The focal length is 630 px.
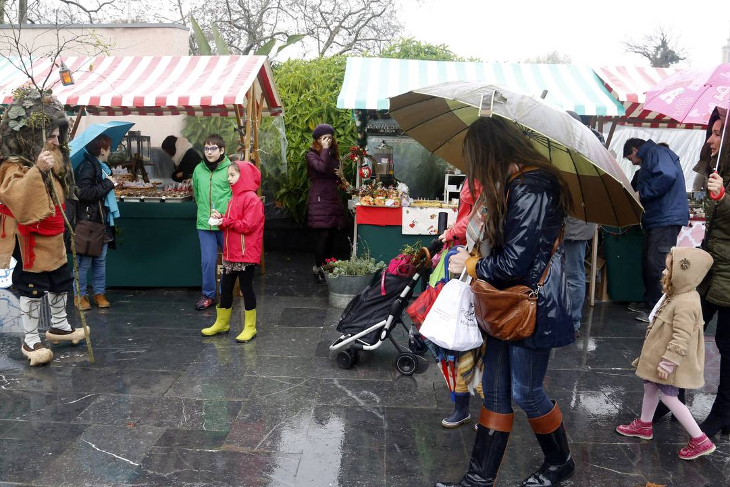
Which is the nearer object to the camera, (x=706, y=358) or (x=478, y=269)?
(x=478, y=269)

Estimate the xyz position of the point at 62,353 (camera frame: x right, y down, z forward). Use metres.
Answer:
(-2.57, 0.93, 5.34)

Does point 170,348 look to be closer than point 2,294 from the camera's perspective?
Yes

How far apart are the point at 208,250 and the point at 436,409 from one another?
3483 mm

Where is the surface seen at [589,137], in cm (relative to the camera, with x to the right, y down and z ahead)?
(98, -46, 276)

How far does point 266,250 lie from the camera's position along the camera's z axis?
1064 cm

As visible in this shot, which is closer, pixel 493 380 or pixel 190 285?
pixel 493 380

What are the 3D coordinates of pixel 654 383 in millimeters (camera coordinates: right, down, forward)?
(1777, 858, 3855)

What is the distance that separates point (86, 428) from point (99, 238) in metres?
3.08

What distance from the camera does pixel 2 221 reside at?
15.7 ft

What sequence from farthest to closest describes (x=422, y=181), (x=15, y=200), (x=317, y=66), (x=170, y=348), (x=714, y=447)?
(x=317, y=66) → (x=422, y=181) → (x=170, y=348) → (x=15, y=200) → (x=714, y=447)

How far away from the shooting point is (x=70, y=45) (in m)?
10.8

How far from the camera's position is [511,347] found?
2989mm

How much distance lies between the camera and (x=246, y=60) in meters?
8.12

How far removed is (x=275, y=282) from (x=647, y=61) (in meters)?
17.9

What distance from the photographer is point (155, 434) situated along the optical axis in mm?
3873

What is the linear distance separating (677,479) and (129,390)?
362cm

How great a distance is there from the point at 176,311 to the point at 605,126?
9.26 meters

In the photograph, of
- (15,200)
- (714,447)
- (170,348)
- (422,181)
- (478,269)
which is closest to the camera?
(478,269)

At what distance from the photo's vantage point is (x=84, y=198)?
6419mm

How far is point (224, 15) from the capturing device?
19270 millimetres

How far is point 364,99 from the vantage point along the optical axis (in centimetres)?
765

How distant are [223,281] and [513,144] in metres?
3.52
